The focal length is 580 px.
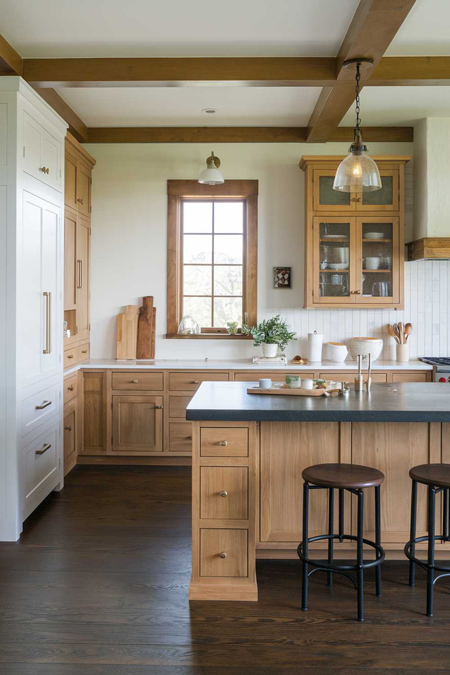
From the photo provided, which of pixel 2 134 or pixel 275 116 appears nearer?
pixel 2 134

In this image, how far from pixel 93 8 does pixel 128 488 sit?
128 inches

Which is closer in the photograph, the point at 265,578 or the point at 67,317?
the point at 265,578

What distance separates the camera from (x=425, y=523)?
10.3ft

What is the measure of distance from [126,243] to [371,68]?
9.32 ft

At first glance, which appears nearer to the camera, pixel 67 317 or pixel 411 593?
pixel 411 593

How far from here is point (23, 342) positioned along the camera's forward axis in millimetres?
3605

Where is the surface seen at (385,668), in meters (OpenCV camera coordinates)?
(0.63, 1.29, 2.28)

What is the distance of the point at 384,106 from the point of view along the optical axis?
4.89m

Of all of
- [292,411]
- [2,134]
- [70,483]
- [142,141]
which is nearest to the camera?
[292,411]

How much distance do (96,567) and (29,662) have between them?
0.84 meters

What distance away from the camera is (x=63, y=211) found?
4445 mm

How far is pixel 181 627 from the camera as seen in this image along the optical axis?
257cm

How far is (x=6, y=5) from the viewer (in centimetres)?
324

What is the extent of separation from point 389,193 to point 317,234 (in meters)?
0.73

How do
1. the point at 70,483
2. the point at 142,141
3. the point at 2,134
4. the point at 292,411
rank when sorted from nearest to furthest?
1. the point at 292,411
2. the point at 2,134
3. the point at 70,483
4. the point at 142,141

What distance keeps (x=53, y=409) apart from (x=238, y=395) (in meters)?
1.68

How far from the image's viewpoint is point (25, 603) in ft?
9.05

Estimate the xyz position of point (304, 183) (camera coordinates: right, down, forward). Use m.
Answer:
(0.76, -1.47, 5.57)

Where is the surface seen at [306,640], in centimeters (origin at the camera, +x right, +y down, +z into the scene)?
(35, 128, 248)

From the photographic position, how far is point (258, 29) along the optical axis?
3486mm

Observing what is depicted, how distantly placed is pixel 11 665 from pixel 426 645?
1681mm

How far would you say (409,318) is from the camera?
18.3 ft
